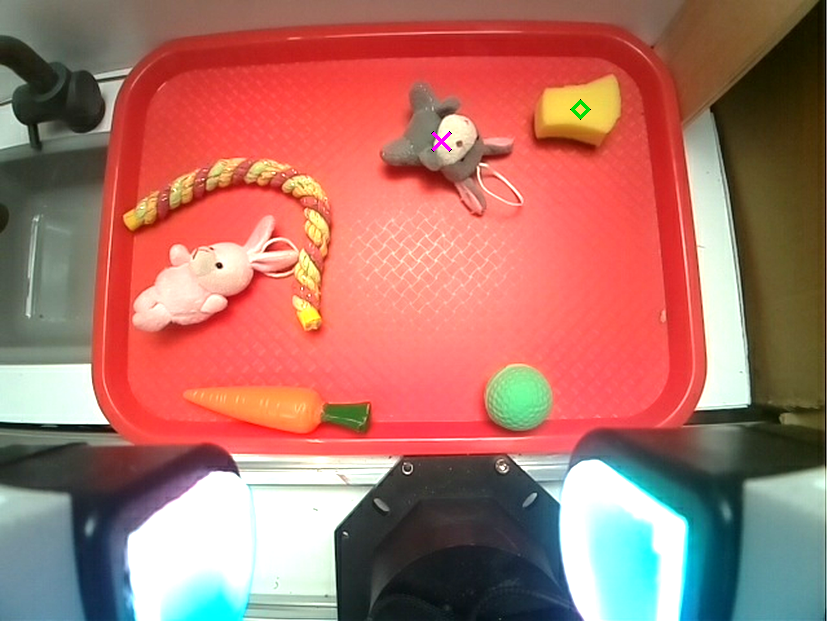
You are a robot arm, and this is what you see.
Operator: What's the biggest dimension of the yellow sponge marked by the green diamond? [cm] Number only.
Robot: 5.9
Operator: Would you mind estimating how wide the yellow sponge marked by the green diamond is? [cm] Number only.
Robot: 4.0
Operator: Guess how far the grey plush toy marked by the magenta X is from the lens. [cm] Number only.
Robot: 27.9
